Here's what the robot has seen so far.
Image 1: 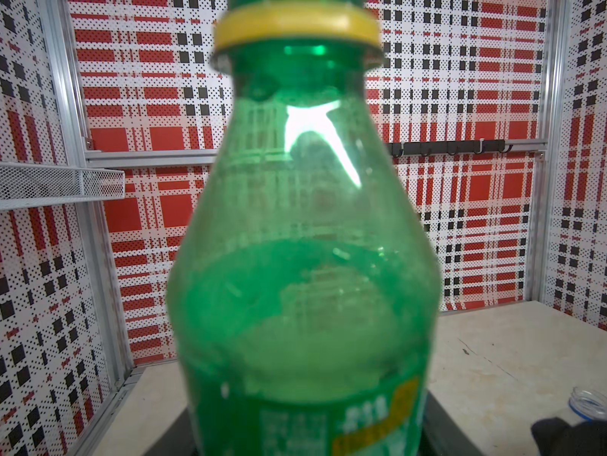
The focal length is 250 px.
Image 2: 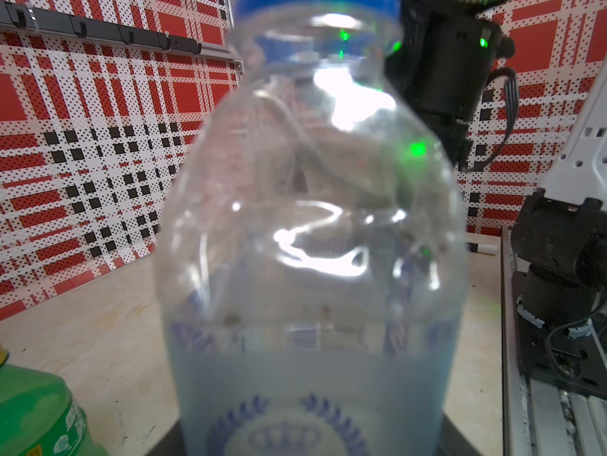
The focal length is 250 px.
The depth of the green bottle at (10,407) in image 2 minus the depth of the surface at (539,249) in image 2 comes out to -10.4 centimetres.
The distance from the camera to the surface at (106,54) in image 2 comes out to 55.6 centimetres.
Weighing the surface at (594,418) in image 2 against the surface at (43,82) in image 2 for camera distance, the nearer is the surface at (594,418) in image 2.
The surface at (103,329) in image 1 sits 59.2 centimetres from the camera.
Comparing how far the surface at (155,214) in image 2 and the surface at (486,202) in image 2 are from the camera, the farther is the surface at (155,214) in image 2.
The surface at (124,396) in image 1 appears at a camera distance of 56.3 centimetres.
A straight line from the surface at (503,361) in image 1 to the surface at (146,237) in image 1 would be 84.5 centimetres long.
